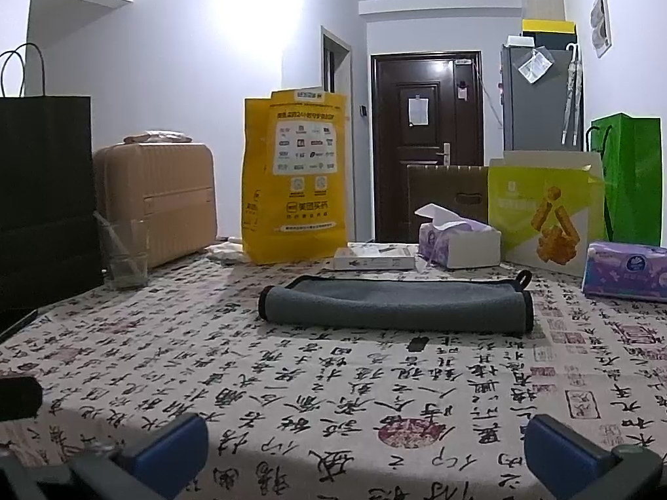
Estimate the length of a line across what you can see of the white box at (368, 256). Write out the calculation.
Physical size: about 13.2 cm
Edge pixels: (334, 256), (415, 256)
Apparent size = 415 - 334 = 81 px
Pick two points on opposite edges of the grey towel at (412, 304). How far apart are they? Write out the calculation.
Physical size: about 28.8 cm
Edge pixels: (259, 307), (531, 302)
Apparent size = sqrt((531 - 259)^2 + (307 - 302)^2) = 272 px
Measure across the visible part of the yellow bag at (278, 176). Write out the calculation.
Physical size: about 18.7 cm
Edge pixels: (242, 177), (344, 175)
Apparent size = sqrt((344 - 242)^2 + (177 - 175)^2) = 102 px
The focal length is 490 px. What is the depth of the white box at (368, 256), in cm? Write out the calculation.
Distance from the camera = focal length * physical size / apparent size = 490 * 13.2 / 81 = 79.9 cm
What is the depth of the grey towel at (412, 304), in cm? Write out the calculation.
Distance from the camera = focal length * physical size / apparent size = 490 * 28.8 / 272 = 51.9 cm
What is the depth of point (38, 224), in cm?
60.0
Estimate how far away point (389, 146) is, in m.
5.112
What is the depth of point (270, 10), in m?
2.848
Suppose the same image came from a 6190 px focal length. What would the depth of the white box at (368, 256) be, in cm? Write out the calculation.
Distance from the camera = focal length * physical size / apparent size = 6190 * 13.2 / 81 = 1008.7 cm
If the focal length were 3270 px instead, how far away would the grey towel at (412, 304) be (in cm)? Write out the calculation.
Distance from the camera = focal length * physical size / apparent size = 3270 * 28.8 / 272 = 346.2 cm
